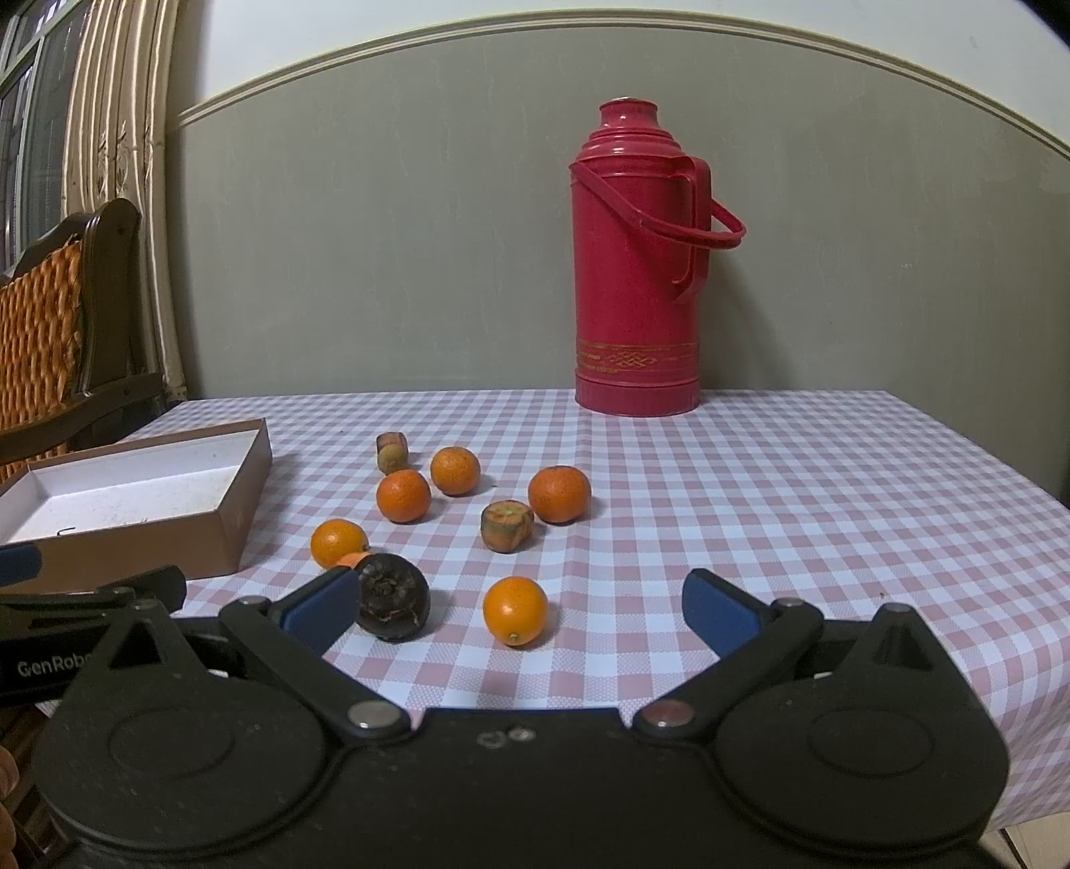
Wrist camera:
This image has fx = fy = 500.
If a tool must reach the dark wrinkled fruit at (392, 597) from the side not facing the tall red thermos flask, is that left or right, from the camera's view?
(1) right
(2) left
2
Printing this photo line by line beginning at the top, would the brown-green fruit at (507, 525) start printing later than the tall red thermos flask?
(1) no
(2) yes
2
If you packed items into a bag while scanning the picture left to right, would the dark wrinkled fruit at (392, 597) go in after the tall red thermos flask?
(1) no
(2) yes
1
